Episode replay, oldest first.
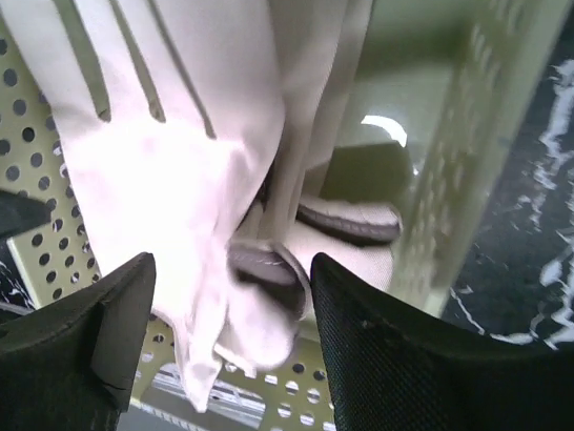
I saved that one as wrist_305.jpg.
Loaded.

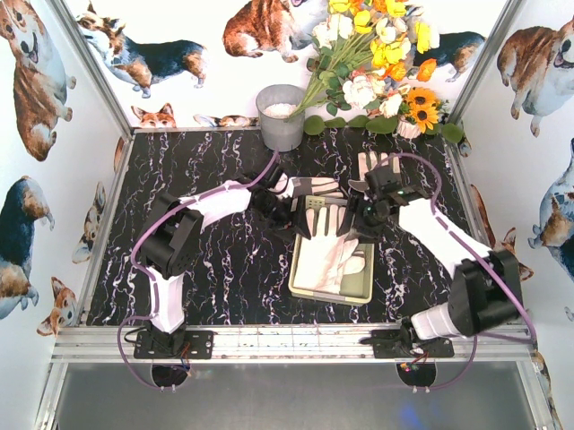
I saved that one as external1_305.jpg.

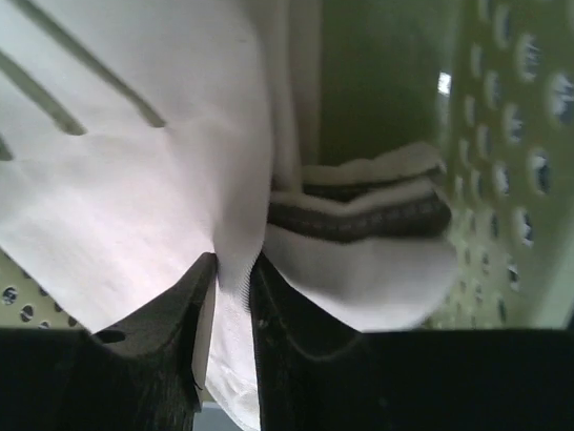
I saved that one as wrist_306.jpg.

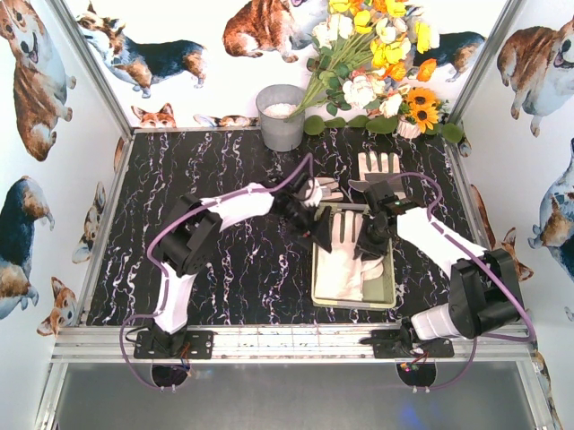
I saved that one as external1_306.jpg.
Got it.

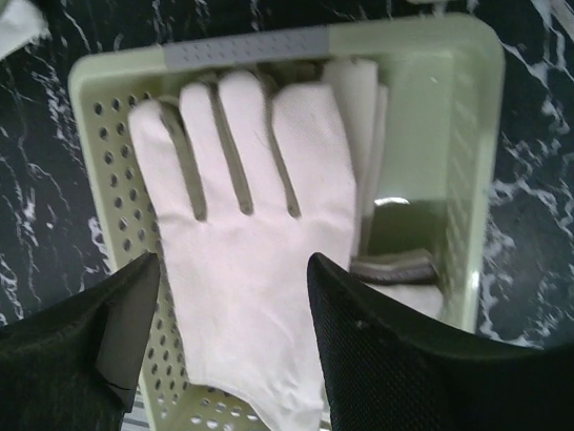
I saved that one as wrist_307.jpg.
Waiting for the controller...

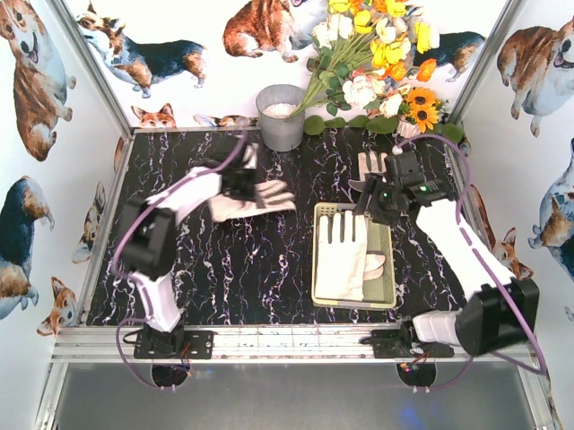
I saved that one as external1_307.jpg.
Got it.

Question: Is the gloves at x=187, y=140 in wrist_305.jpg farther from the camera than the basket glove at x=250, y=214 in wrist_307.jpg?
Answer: no

